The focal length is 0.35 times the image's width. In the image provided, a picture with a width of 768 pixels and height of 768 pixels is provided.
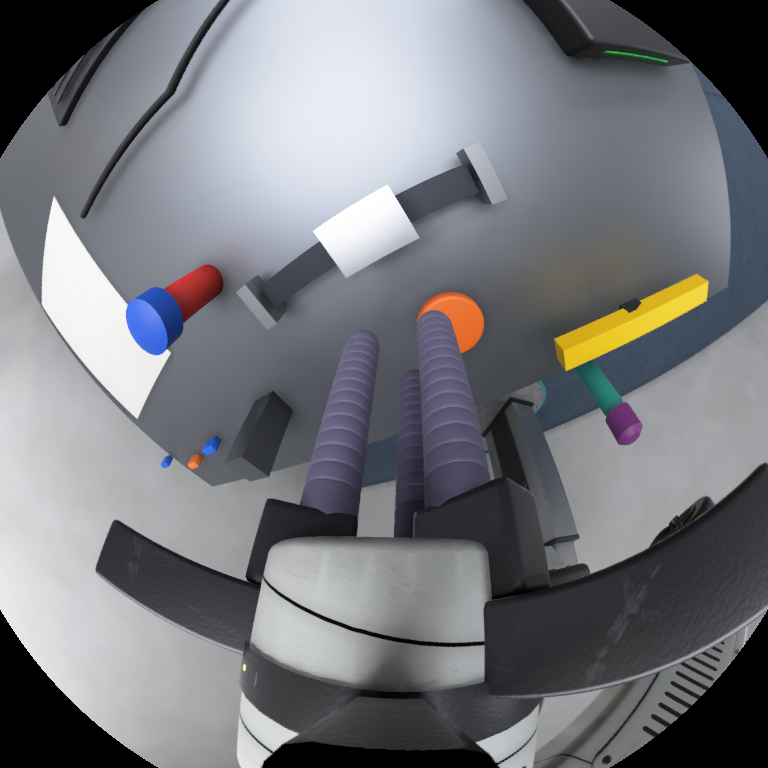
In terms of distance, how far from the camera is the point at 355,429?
0.275ft

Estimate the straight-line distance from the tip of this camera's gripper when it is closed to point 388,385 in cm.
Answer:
24.7

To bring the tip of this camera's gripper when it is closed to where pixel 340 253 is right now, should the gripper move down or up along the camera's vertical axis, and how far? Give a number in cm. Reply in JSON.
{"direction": "up", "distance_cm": 8.7}

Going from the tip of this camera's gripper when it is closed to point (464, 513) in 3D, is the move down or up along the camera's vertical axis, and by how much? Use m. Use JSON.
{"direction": "down", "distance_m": 0.046}

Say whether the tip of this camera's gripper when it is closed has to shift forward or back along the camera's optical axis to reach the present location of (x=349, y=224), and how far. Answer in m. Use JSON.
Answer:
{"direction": "forward", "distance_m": 0.046}

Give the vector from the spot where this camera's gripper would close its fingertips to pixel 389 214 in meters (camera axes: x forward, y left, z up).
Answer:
(0.039, 0.006, 0.110)

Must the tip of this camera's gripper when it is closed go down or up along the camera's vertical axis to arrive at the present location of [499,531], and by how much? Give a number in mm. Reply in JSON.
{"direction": "down", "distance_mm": 46}

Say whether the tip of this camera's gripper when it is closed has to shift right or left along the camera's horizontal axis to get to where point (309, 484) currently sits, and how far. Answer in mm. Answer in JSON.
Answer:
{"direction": "left", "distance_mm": 31}

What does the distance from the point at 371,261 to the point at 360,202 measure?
0.166 ft

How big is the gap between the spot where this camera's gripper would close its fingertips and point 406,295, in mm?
178

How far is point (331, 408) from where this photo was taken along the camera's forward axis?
90 millimetres

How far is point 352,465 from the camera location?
75mm

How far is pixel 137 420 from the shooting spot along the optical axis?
0.512 meters

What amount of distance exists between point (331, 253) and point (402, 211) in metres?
0.067

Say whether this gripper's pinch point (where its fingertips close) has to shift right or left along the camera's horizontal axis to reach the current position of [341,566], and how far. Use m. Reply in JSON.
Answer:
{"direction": "left", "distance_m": 0.017}

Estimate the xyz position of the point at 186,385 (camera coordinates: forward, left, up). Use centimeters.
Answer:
(41.0, 37.1, -0.3)

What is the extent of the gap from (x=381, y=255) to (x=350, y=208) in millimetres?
47

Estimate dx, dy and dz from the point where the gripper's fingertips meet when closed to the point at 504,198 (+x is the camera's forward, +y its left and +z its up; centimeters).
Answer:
(3.8, -9.4, 14.0)

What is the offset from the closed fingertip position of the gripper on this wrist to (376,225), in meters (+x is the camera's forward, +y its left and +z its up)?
(0.046, 0.016, 0.103)

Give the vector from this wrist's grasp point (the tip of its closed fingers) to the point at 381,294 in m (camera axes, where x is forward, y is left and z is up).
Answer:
(0.158, 0.013, 0.083)
